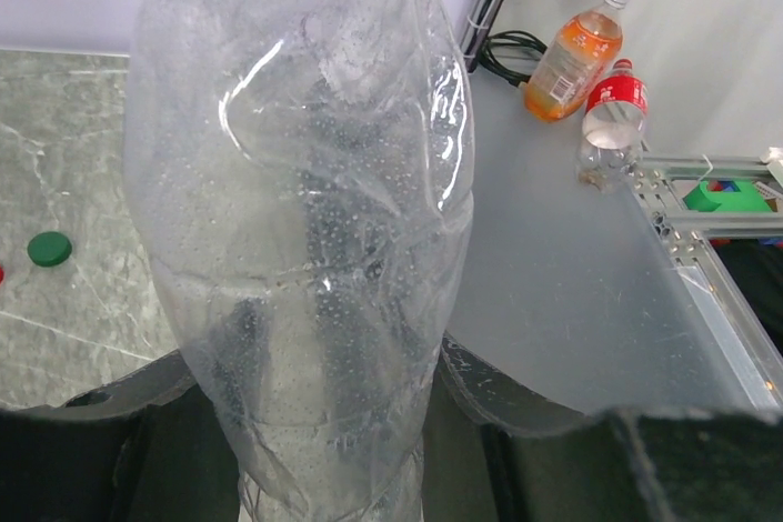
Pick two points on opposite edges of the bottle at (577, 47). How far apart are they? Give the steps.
Actual size ≈ 8.6 cm
Opposite edges: (558, 34), (605, 68)
Size in pixels = sqrt((605 - 558)^2 + (68 - 34)^2) = 58 px
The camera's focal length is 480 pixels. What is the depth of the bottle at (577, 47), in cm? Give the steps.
Depth = focal length * actual size / size in pixels = 480 * 8.6 / 58 = 71.2 cm
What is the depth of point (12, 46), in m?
0.717
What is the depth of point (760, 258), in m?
0.749
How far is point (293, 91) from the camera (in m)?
0.073
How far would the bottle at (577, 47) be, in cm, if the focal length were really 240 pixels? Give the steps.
Depth = focal length * actual size / size in pixels = 240 * 8.6 / 58 = 35.6 cm
